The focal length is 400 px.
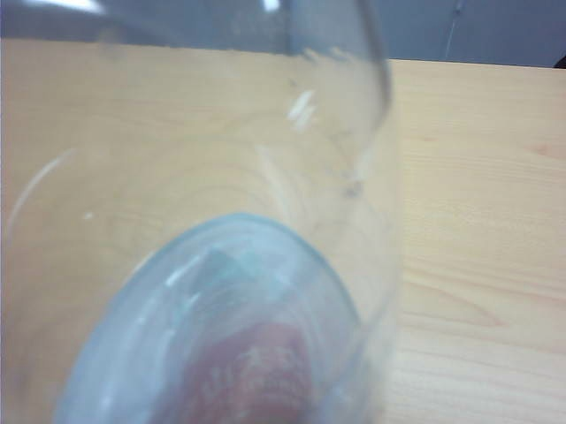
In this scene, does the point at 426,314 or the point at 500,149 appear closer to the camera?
the point at 426,314

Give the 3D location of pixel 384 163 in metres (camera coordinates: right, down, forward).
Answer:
(0.085, -0.041, 0.354)

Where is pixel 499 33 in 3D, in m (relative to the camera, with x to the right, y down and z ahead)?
(0.749, -0.631, 1.431)

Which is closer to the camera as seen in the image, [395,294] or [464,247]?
[395,294]

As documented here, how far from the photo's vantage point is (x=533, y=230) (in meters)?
0.272

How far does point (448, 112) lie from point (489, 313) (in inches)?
9.39

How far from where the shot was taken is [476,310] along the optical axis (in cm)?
22.6

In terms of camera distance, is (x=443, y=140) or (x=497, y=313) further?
(x=443, y=140)

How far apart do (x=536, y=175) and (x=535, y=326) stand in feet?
0.486

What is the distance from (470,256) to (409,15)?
4.833ft

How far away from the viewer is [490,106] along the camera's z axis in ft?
1.331

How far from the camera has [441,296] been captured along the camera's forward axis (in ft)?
0.767

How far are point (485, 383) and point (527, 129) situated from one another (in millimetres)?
267

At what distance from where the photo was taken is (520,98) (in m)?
0.416

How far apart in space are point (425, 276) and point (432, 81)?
0.955ft

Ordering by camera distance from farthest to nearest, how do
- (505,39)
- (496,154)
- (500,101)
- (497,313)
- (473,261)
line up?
(505,39), (500,101), (496,154), (473,261), (497,313)

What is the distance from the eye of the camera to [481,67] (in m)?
0.481

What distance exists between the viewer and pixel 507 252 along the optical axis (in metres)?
0.258

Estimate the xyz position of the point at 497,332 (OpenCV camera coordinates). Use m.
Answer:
(0.111, 0.065, 0.215)

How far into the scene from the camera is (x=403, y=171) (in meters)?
0.329

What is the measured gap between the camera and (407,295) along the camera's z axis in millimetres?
235

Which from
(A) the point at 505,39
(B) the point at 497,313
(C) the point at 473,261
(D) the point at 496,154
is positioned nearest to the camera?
(B) the point at 497,313

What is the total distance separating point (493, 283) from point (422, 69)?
326mm
